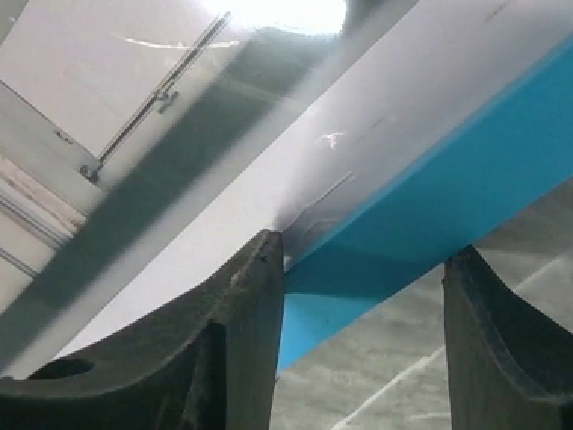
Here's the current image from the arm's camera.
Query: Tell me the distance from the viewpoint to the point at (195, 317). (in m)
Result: Approximately 0.098 m
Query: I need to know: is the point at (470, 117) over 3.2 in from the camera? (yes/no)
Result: Yes
